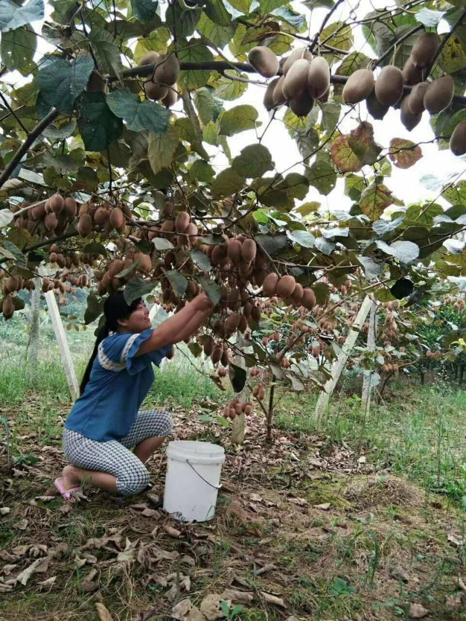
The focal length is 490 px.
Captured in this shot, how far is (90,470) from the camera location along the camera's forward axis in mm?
2072

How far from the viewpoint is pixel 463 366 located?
741 cm

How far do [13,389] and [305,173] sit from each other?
370 cm

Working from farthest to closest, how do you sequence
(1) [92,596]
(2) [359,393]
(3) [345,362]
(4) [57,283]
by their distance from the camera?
(2) [359,393] → (3) [345,362] → (4) [57,283] → (1) [92,596]

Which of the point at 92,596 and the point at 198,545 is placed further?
the point at 198,545

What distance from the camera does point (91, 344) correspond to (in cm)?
714

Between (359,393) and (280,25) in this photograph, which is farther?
(359,393)

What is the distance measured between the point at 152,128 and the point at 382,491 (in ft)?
7.33

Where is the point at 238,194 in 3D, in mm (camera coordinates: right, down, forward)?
(15, -308, 1287)

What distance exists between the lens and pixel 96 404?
6.94 ft

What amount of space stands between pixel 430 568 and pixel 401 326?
2.57m

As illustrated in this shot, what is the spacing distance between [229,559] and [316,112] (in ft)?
4.80

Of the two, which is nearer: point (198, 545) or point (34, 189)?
point (34, 189)

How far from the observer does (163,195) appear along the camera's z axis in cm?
143

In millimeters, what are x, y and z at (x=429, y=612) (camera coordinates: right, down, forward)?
(604, 932, 1502)

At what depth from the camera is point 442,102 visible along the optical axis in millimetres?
725

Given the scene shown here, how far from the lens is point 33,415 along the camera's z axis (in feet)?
11.5

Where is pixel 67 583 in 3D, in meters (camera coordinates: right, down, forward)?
(-0.51, 0.84, 1.49)

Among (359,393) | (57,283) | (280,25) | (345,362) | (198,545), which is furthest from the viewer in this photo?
(359,393)

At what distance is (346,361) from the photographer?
4.07 m

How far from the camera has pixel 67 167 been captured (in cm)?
126

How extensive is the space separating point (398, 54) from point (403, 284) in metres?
0.67

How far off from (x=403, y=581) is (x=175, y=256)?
1360mm
